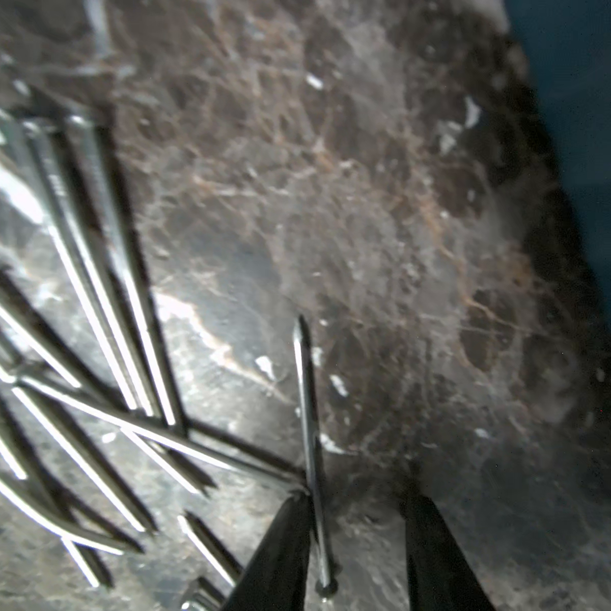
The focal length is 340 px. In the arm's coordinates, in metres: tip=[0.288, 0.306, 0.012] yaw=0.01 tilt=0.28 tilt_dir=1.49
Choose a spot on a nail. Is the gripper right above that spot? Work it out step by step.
Nail: pixel (326, 586)
Spot straight below the gripper: (356, 502)
Gap right in the image ≈ -0.008 m
Gap up in the image ≈ -0.027 m
Image right, in the arm's axes = (cos(yaw), sin(yaw)) = (cos(0.01), sin(0.01)) = (1.000, 0.010)
Image up, in the arm's axes = (-sin(yaw), cos(yaw)) = (-0.010, 1.000)
Move = gap right × image right + gap up × image up = -0.008 × (1.000, 0.010) + (-0.027) × (-0.010, 1.000) = (-0.008, -0.027) m
Goal = tip + move = (0.288, 0.306) + (-0.008, -0.027) = (0.280, 0.279) m
Distance to move = √((-0.008)² + (-0.027)²) = 0.028 m
Lined up (within 0.02 m)? 0.028 ≥ 0.02, so no
